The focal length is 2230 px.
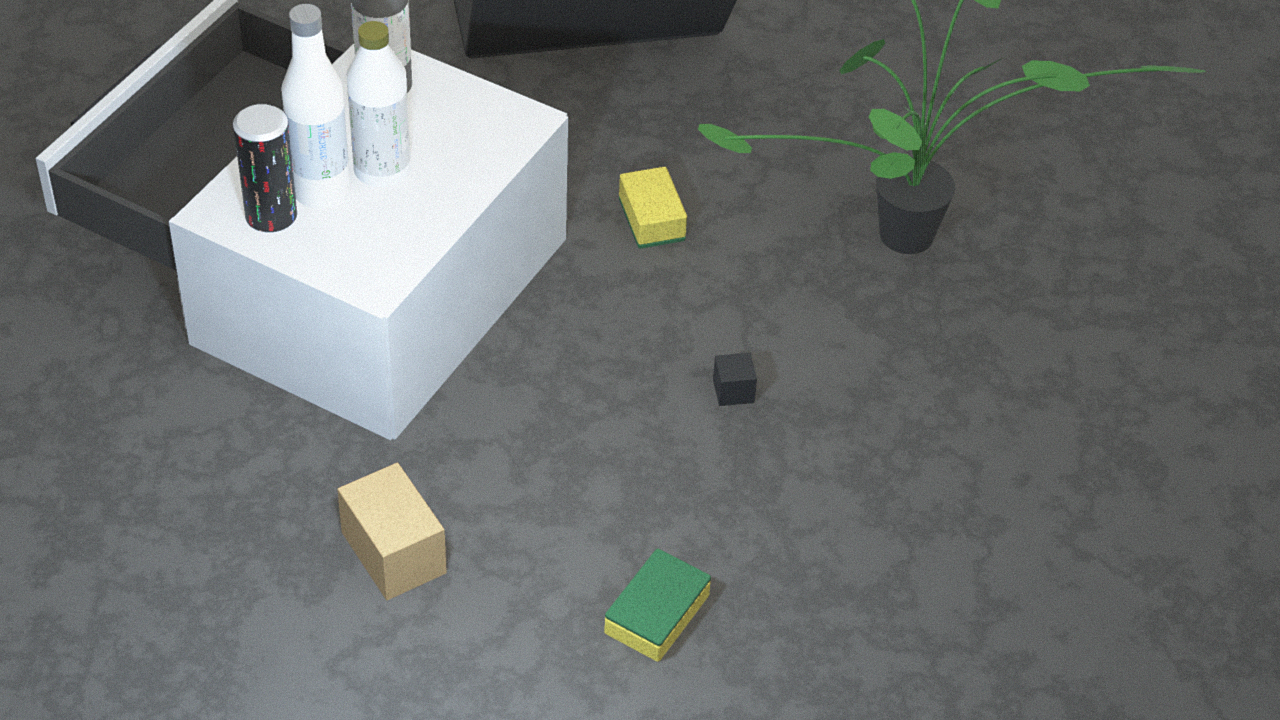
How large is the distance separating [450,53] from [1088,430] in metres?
0.923

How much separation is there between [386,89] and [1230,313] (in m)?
0.980

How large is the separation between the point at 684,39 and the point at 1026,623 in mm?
938

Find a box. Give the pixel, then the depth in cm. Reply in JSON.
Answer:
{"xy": [392, 531], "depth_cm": 216.3}

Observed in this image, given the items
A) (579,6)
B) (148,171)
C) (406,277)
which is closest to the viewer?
(406,277)

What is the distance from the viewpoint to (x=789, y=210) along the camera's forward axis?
8.493ft

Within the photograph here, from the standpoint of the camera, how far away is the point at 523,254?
8.030ft

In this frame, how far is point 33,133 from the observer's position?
2.628m

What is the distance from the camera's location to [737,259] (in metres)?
2.532

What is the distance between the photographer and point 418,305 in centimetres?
225.2

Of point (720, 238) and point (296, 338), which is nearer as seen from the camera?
point (296, 338)

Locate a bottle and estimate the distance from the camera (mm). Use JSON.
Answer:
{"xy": [378, 110], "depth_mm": 2243}

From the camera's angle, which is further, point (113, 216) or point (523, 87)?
point (523, 87)

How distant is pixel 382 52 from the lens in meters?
2.213

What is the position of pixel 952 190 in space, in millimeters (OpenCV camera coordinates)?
(351, -190, 2504)

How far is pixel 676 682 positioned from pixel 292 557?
1.334 ft

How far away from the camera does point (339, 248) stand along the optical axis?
7.413ft

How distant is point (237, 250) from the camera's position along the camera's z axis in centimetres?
225.2

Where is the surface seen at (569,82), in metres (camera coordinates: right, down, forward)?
(-0.086, -0.339, 2.725)
